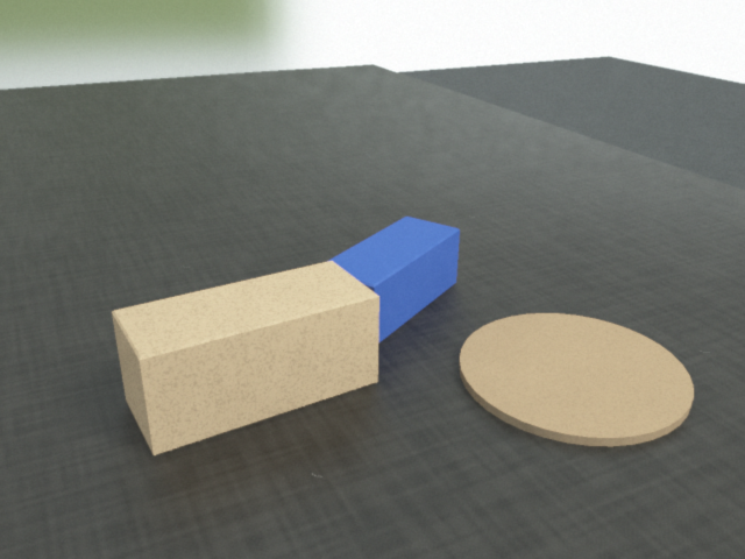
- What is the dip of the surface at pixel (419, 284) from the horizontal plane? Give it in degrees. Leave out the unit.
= 90
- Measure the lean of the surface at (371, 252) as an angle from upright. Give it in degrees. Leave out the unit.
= 90
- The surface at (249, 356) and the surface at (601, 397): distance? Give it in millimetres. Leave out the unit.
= 145
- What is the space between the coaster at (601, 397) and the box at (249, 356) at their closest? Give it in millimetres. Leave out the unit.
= 37
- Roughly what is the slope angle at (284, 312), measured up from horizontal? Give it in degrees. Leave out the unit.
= 1
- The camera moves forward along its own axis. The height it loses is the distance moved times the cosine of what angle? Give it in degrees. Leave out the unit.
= 64
